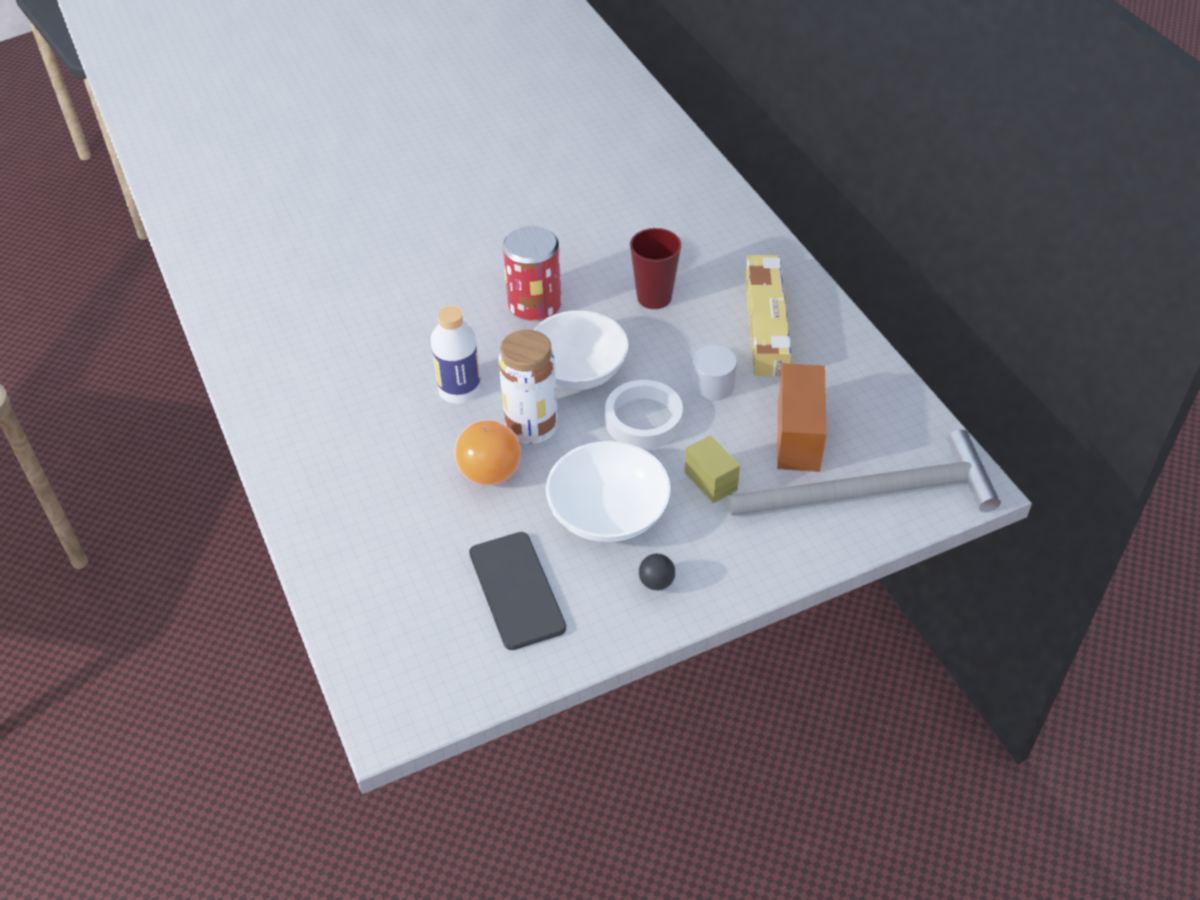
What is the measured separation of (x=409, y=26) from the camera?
7.550 feet

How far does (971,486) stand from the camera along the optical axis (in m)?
1.586

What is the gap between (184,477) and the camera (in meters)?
2.647

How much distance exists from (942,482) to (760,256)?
42.6 cm

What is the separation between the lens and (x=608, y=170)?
6.650ft

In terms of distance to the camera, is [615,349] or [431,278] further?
[431,278]

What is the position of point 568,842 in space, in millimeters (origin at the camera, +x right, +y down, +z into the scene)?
(-50, 625, 2131)

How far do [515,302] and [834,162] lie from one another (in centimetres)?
63.2

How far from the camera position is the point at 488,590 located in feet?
4.943

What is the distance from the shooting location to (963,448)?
5.298 feet

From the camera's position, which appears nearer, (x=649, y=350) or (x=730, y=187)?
(x=649, y=350)

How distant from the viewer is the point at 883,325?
2.137 meters

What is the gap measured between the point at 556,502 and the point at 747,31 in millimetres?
1044

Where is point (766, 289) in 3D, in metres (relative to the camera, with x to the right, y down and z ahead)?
(0.222, -0.214, 1.783)

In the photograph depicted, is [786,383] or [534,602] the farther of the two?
[786,383]

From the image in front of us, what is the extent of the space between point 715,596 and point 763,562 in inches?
2.93

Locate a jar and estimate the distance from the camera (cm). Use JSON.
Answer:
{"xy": [529, 385], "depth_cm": 157.8}

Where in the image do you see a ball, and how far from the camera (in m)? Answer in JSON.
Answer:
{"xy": [657, 571], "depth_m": 1.484}

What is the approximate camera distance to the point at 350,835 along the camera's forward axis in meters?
2.144
